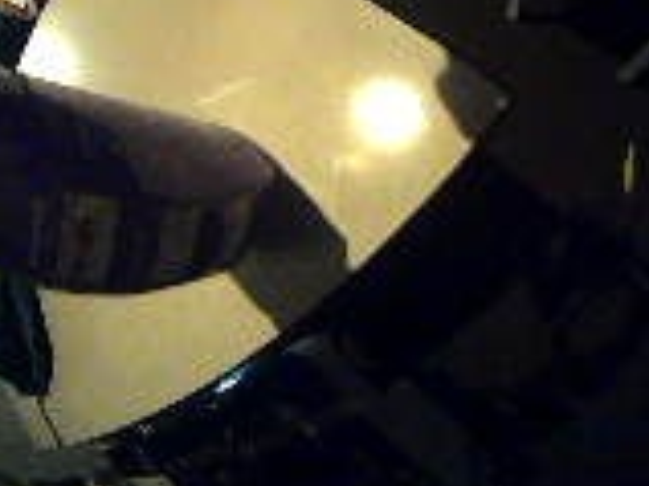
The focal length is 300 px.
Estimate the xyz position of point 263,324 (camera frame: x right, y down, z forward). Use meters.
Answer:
(-0.028, 0.040, 0.156)

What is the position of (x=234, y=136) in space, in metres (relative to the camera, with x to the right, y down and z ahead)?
(-0.043, -0.046, 0.136)

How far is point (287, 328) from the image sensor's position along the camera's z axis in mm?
153

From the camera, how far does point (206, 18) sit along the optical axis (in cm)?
15.3

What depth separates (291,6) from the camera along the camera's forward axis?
0.405ft

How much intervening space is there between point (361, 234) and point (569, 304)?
36.09 inches

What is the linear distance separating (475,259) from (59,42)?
102.1cm

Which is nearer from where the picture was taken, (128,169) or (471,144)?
(128,169)

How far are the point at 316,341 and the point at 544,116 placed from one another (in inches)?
30.93

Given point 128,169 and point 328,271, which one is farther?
point 328,271

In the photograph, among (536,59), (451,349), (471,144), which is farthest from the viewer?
(451,349)

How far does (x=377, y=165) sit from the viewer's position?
0.388ft

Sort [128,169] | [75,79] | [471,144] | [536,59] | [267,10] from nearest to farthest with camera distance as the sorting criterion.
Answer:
[128,169]
[471,144]
[267,10]
[75,79]
[536,59]

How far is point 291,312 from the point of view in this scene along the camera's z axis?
14.7cm

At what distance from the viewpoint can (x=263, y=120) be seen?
0.140 meters

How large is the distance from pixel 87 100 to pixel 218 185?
2.06 inches

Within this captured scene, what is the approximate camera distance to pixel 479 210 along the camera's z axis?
0.793 metres

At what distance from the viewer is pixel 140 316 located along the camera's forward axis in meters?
0.207

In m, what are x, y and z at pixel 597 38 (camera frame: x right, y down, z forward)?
(0.780, -0.443, 0.535)

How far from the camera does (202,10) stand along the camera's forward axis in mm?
154

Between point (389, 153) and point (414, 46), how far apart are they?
0.148 feet

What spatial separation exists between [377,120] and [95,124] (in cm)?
10.0

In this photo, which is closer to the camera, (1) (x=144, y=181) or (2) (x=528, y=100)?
(1) (x=144, y=181)
